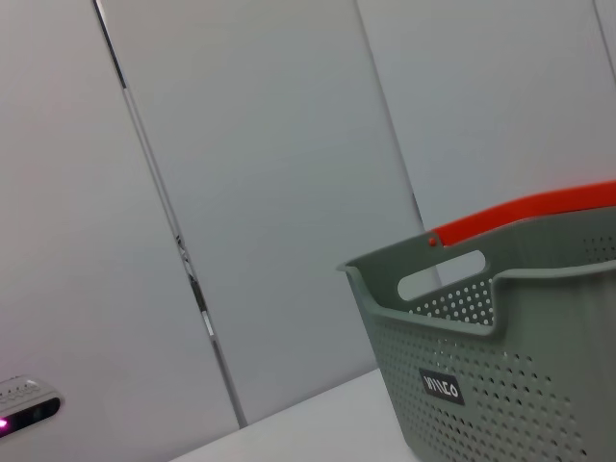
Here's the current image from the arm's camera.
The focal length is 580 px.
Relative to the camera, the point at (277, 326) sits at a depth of 851 mm.
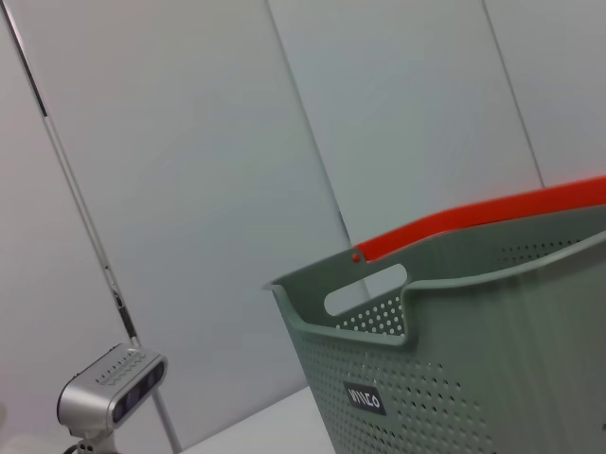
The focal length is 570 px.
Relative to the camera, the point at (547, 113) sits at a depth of 550 mm.
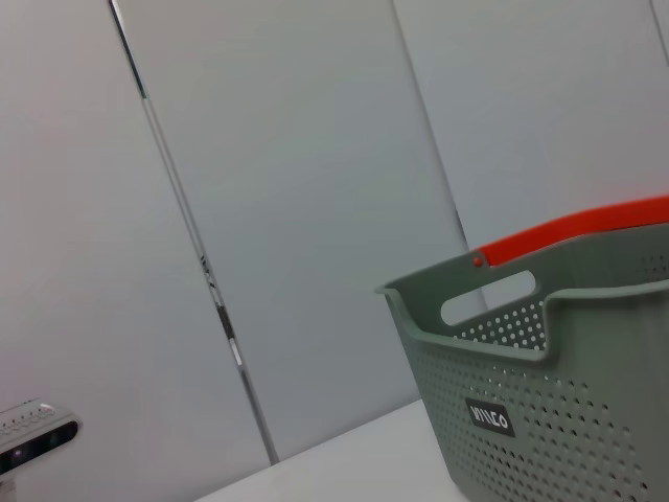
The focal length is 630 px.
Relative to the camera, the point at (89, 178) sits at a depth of 783 mm.
